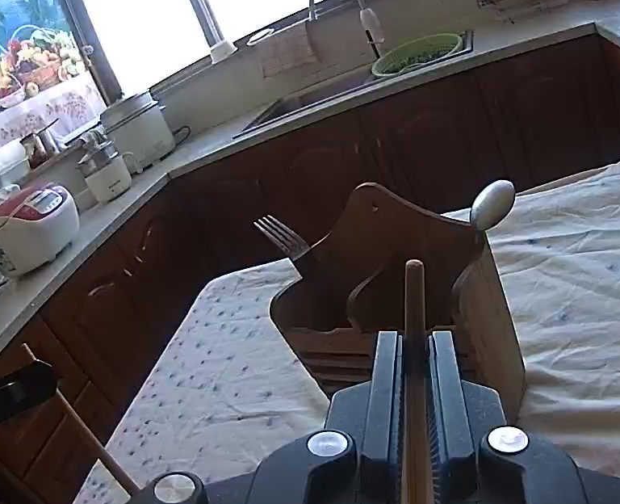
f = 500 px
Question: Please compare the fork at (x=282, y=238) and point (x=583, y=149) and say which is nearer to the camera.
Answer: The fork at (x=282, y=238)

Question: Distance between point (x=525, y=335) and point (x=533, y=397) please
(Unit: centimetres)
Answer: Approximately 7 cm

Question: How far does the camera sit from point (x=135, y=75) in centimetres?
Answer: Approximately 234 cm

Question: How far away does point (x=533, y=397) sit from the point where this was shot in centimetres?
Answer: Approximately 33 cm

